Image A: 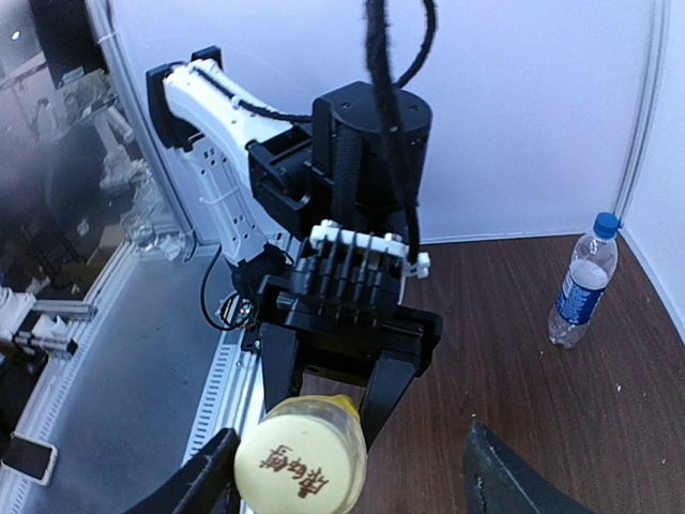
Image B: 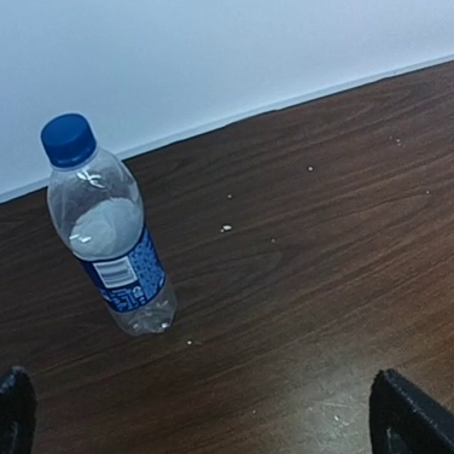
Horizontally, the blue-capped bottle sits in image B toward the left.
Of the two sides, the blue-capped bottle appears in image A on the right.
